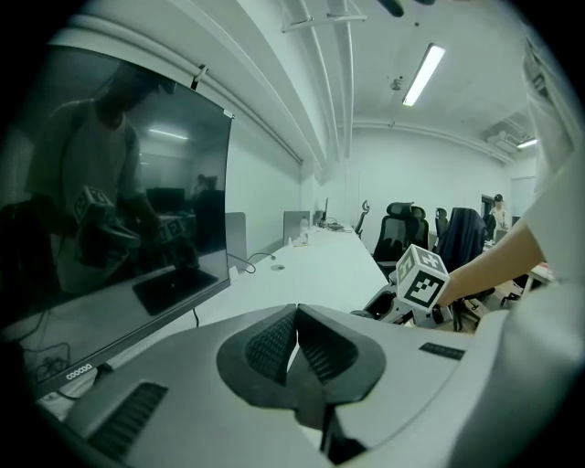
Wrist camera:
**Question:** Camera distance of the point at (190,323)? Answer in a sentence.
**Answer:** Its depth is about 10.1 inches.

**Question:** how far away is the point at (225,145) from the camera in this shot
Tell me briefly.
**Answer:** Roughly 8.6 inches from the viewpoint.

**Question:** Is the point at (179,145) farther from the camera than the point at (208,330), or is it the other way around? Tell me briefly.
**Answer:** the point at (179,145)

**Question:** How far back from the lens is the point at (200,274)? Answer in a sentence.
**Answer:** I'd estimate 8.4 inches.

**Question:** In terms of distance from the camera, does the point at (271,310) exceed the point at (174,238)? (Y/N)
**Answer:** N

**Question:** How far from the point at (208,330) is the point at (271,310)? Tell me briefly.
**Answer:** Roughly 1.7 inches in a straight line.

